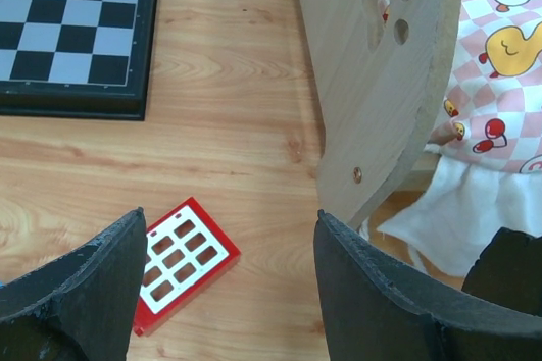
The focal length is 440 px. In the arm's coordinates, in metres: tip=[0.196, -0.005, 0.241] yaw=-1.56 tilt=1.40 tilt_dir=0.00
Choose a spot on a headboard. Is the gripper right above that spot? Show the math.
Headboard: pixel (381, 61)
Going straight down, the gripper lands at: (212, 330)
Error right in the image ≈ 0.099 m
Error up in the image ≈ 0.137 m
Image right, in the arm's axes = (cos(yaw), sin(yaw)) = (cos(-1.56), sin(-1.56)) = (0.011, -1.000)
Image up, in the arm's axes = (-sin(yaw), cos(yaw)) = (1.000, 0.011)
Move = error right × image right + error up × image up = 0.099 × (0.011, -1.000) + 0.137 × (1.000, 0.011) = (0.138, -0.097) m
Target = tip + move = (0.196, -0.005) + (0.138, -0.097) = (0.334, -0.102) m
Length of the move = √(0.138² + (-0.097)²) = 0.169 m
Lined up (within 0.02 m)? 0.169 ≥ 0.02, so no
